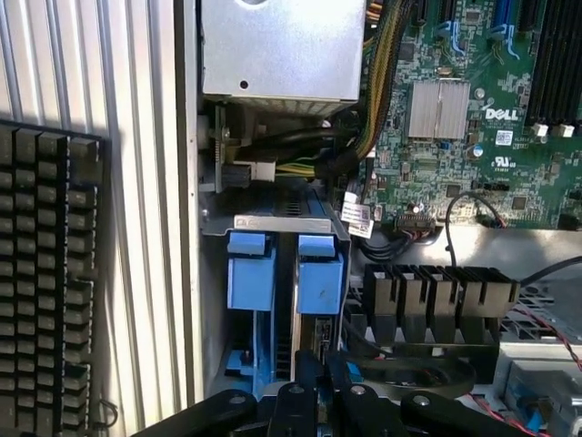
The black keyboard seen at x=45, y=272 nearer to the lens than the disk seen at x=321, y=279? nope
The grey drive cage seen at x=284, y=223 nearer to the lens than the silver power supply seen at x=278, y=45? nope
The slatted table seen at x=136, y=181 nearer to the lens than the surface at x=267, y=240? nope
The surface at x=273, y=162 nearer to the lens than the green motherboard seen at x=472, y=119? yep
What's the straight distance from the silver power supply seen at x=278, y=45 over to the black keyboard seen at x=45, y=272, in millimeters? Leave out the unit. 281
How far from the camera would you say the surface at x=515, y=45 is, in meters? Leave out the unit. 0.268
